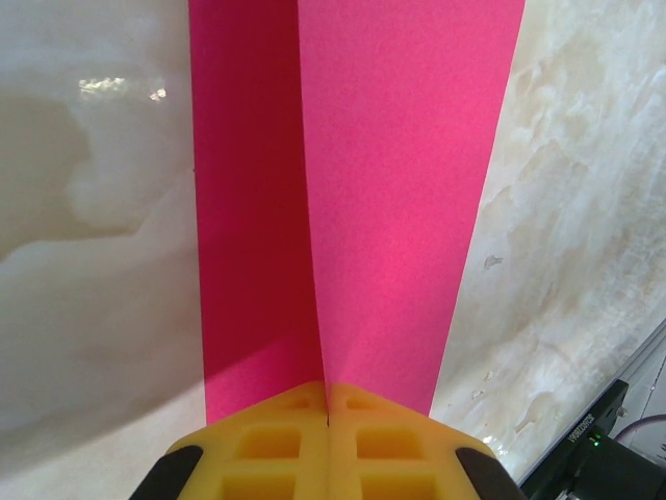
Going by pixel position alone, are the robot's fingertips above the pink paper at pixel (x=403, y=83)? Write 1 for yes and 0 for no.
0.
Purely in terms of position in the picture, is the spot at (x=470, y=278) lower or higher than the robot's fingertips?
The spot at (x=470, y=278) is higher in the picture.
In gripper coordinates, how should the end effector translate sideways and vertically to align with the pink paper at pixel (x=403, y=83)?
The in-plane displacement from the gripper axis to the pink paper at pixel (x=403, y=83) amounts to 1.9 cm to the right and 6.5 cm up.
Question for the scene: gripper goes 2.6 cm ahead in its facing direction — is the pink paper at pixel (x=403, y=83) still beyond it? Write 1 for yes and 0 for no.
1
